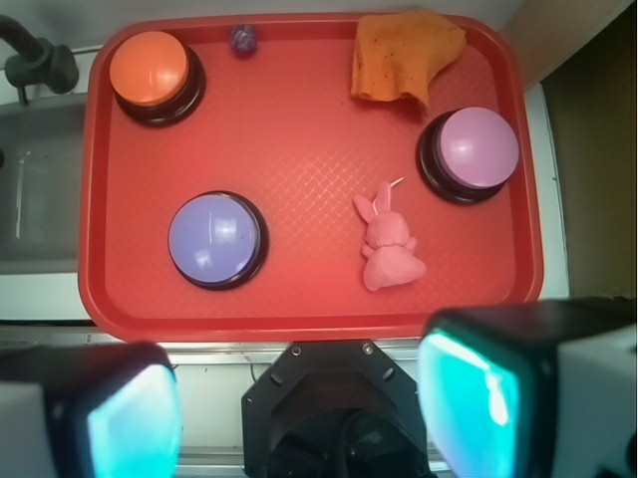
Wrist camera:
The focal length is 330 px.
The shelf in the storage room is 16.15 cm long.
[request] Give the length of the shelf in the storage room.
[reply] 16.15 cm
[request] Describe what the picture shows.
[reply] A robot gripper is held over a red tray with three round push buttons, a pink rabbit toy, an orange cloth and a small purple ball on it, beside a grey sink.
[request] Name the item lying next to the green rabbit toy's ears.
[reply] The rabbit toy is pink, not green, and a thin white stick or string is by its ears.
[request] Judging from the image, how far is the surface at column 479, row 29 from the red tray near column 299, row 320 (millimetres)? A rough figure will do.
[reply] 327
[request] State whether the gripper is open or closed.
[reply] It is open.
